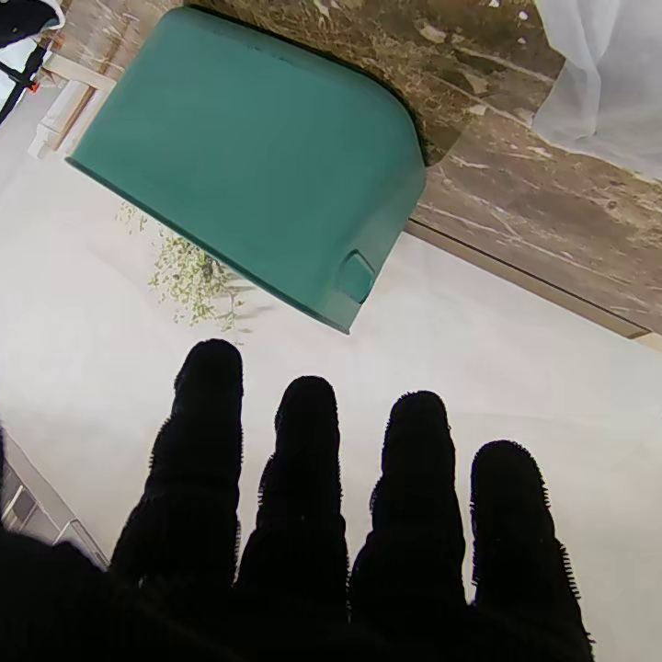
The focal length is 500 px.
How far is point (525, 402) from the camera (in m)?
0.558
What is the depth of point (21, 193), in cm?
105.7
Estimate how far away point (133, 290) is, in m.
0.850
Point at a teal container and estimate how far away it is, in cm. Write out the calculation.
Location: (251, 141)
Endpoints: (206, 249), (327, 60)
Apparent size = √((327 − 206)² + (249 − 60)²) = 224 px
Actual size ≈ 14.0 cm
Distance from the camera = focal length × actual size ÷ apparent size = 500 × 14.0 ÷ 224 = 31.2 cm
